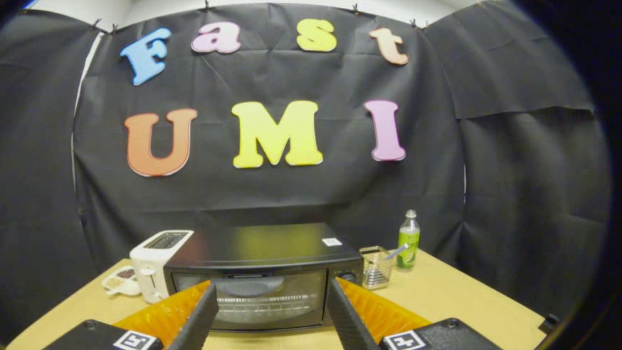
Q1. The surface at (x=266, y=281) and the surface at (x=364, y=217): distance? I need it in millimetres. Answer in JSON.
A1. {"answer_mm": 674}

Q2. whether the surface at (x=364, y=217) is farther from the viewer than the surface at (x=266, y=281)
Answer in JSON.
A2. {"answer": true}

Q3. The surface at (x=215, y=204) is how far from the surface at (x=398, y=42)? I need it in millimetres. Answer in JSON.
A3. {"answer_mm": 1356}

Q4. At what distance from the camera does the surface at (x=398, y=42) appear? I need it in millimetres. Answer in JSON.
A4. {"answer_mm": 1015}

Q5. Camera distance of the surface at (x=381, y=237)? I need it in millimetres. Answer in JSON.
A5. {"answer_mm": 920}

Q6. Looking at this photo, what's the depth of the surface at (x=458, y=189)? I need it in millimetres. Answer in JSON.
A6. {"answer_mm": 960}

